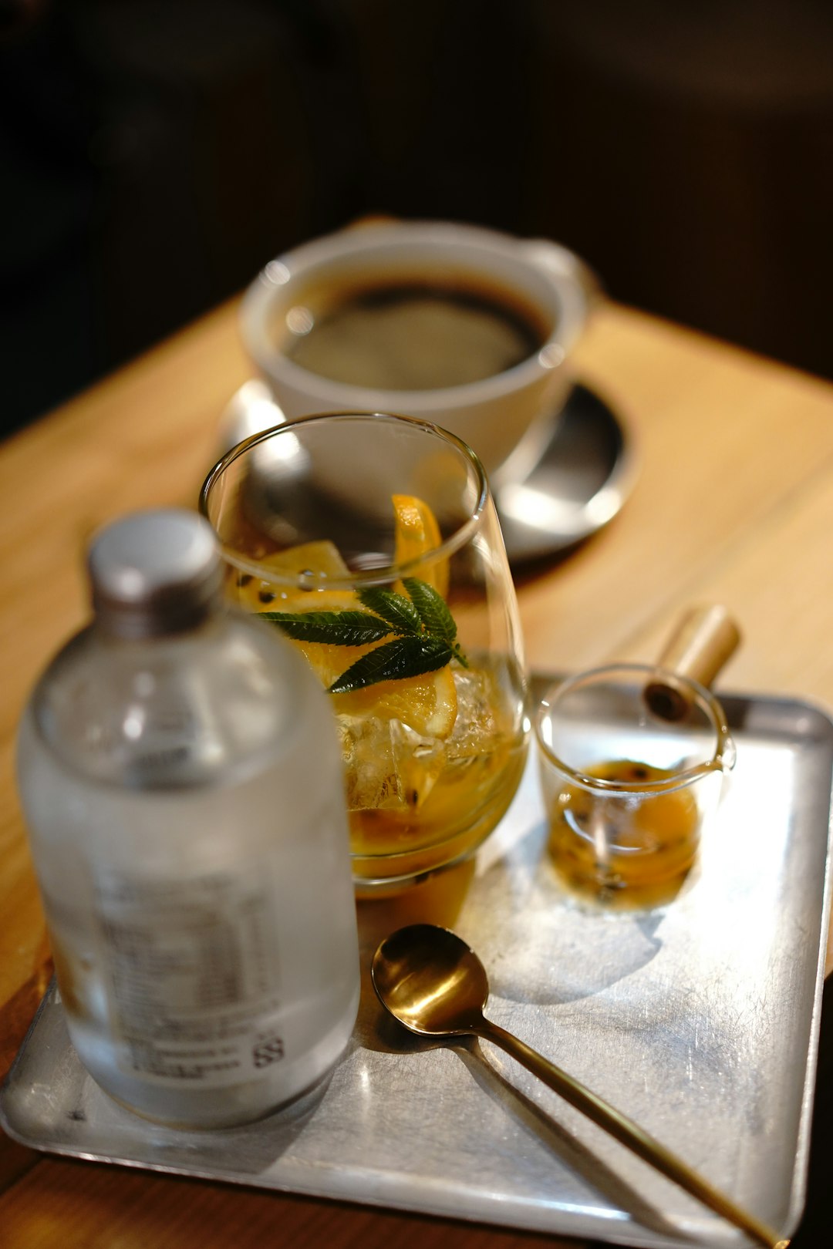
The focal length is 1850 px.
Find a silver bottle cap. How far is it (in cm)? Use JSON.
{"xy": [153, 572], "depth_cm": 35.6}
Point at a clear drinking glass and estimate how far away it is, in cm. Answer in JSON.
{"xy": [387, 622], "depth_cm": 43.5}
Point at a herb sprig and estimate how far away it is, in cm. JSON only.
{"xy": [372, 624], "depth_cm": 43.4}
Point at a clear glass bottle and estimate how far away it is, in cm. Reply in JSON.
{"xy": [187, 839], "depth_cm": 37.6}
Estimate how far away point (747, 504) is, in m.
0.662
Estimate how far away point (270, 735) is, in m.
0.377
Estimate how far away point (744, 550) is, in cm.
64.0
